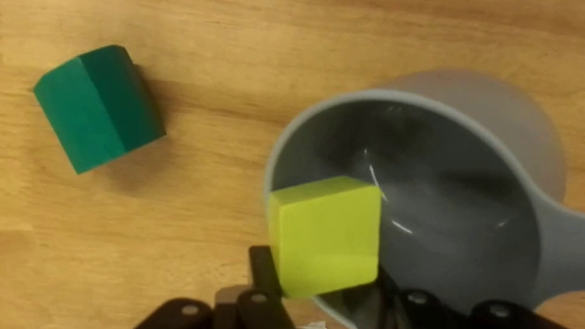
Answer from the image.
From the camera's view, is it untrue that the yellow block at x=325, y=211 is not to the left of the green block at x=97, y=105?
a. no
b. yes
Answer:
a.
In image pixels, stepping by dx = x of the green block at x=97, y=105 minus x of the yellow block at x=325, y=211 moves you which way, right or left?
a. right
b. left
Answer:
b.
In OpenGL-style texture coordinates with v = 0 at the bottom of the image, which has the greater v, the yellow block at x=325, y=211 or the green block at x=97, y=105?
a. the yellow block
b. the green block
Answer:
b.
